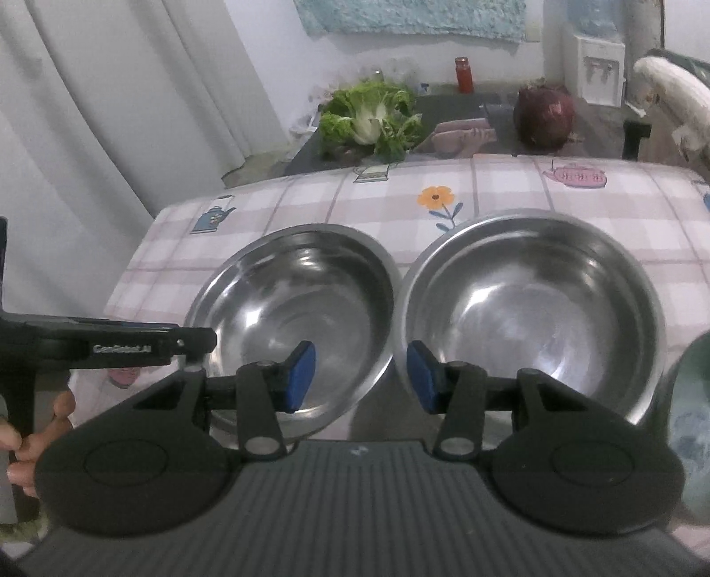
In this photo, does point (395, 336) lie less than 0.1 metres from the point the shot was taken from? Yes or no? No
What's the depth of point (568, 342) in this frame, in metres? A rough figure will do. 0.19 metres
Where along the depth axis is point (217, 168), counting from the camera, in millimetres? 1500 millimetres
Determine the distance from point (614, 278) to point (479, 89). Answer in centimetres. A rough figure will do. 172 centimetres
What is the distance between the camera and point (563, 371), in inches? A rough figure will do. 7 inches
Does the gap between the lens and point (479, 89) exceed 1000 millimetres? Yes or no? Yes
